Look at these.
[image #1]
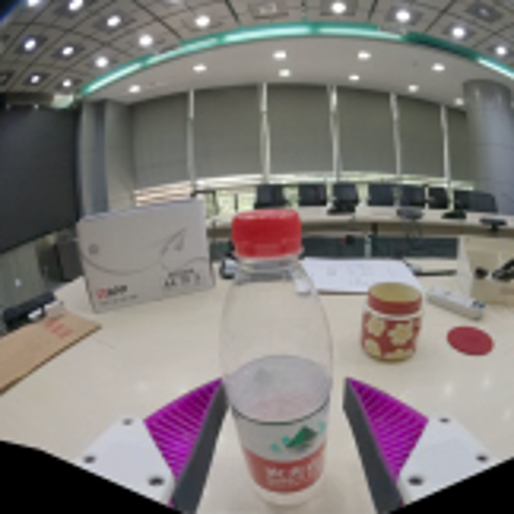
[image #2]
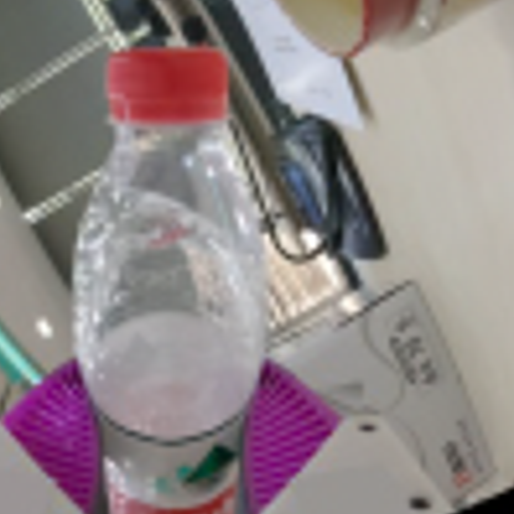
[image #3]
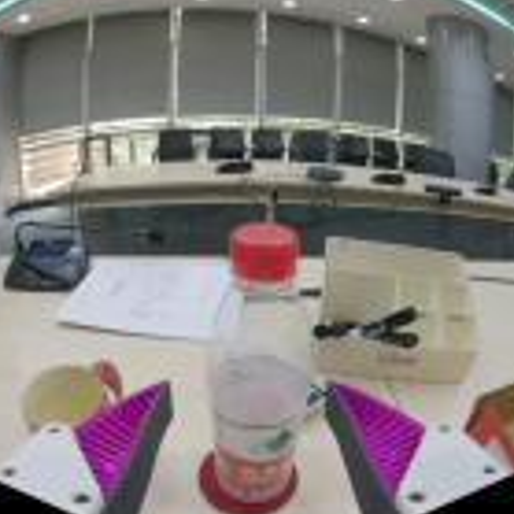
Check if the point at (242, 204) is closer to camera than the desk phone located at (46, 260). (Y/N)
N.
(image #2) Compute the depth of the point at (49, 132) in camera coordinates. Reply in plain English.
The depth at the point at (49, 132) is 181.0 inches.
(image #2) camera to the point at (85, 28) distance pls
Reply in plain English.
Measured from the camera, the point at (85, 28) is 171.1 inches away.
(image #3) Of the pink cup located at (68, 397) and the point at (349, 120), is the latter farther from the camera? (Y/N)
Y.
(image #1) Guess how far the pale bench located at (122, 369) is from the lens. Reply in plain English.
The camera sees the pale bench located at (122, 369) at a depth of 14.5 inches.
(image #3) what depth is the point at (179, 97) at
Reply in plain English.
The point at (179, 97) lies at roughly 173.1 inches from the camera.
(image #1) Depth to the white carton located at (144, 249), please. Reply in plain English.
The white carton located at (144, 249) has a depth from the camera of 23.3 inches.
